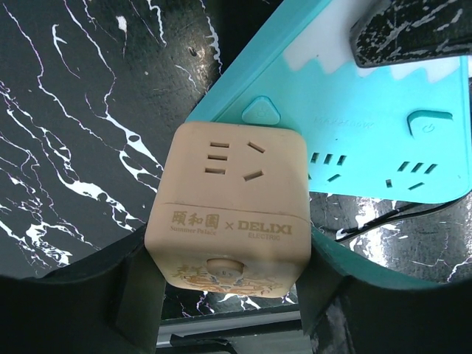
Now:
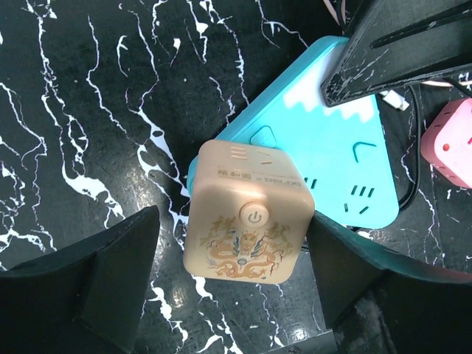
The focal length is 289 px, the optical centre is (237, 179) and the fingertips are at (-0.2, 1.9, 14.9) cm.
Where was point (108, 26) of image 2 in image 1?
[32, 14]
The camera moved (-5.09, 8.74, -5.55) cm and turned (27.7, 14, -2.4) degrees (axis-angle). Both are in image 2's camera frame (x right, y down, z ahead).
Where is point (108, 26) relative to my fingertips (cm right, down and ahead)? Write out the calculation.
Match in image 1: (32, 14)
Lens distortion: small
Without the rotation = (32, 14) rotated by (-27.7, -14, 2.4) degrees = (-45, 143)
Disparity in x = -45 − 108 = -153 px
Pixels from centre = -45 − 237 = -282 px
Depth = (focal length × move right − pixels from centre × move ahead) / disparity = (289 × (-5.09) − (-282) × (-5.55)) / (-153) = (-1471.01 − 1565.1) / (-153) = -3036.11 / (-153) = 19.8 cm
Right of the camera ≈ -9.0 cm
Down from the camera ≈ -10.6 cm
From the fingertips = (right, down, depth) − fingertips = (-9.0, -10.6, 19.8) − (-0.2, 1.9, 14.9) = (-8.8, -12.5, 4.9) cm
If I closed now, would that point be between the fingertips? no
